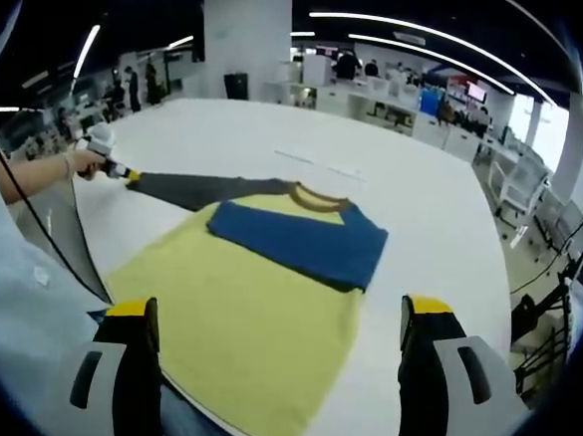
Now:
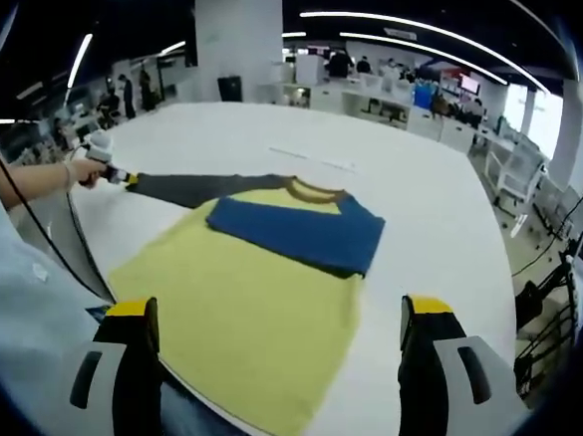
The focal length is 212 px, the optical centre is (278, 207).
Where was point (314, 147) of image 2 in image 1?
[319, 152]
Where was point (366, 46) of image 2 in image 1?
[374, 49]
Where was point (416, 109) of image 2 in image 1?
[422, 114]
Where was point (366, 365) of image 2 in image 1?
[360, 379]
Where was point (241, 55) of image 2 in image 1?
[249, 52]
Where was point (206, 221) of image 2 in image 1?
[207, 226]
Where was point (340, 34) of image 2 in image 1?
[349, 35]
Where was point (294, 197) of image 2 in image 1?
[297, 204]
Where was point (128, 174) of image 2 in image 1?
[127, 169]
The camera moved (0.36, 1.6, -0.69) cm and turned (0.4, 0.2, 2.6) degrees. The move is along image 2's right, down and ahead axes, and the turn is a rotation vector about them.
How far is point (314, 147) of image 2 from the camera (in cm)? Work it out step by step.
In image 1: (319, 152)
Lens distortion: small
With the camera's turn undone = (319, 152) rotated by (-0.4, -0.2, -2.6) degrees = (316, 152)
Parallax in y = 152 - 147 = 5 px, too small to triangulate
Depth by eye ≈ 65.9 cm
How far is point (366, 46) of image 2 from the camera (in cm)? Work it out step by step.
In image 1: (374, 49)
Lens distortion: too large to triangulate
Depth by eye ≈ 456.7 cm
